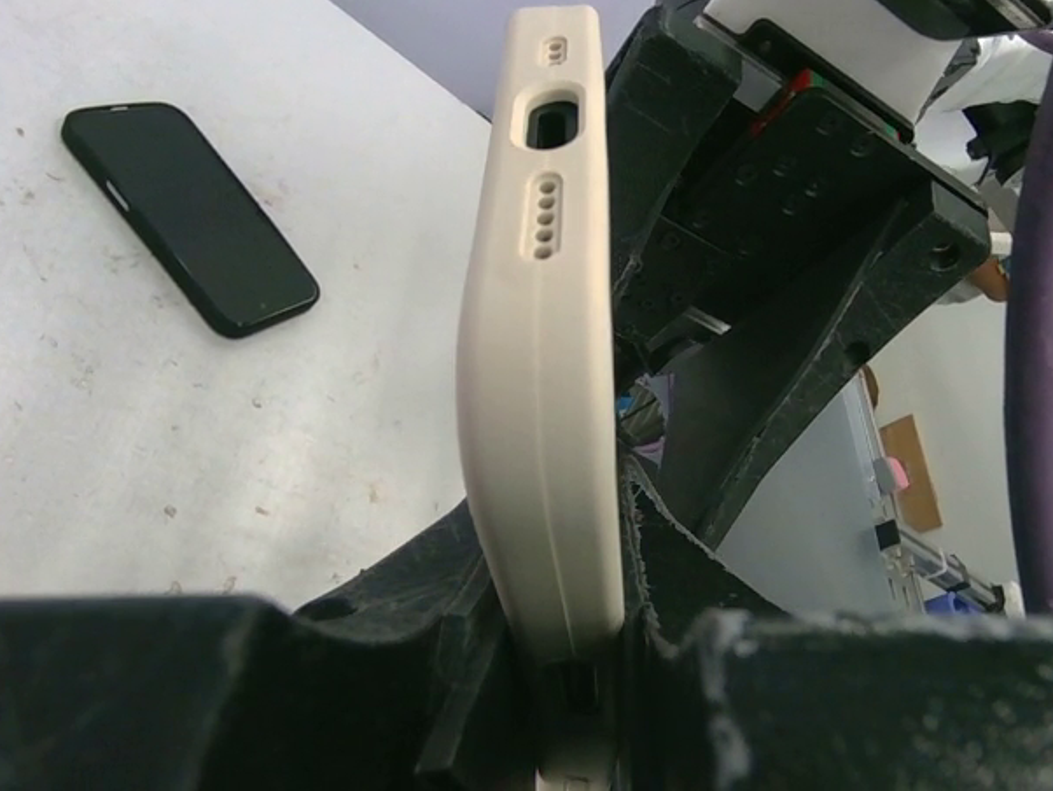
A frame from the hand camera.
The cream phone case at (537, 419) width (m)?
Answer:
0.013m
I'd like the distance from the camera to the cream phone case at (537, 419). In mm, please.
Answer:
62mm
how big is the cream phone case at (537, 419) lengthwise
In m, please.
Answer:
0.080m
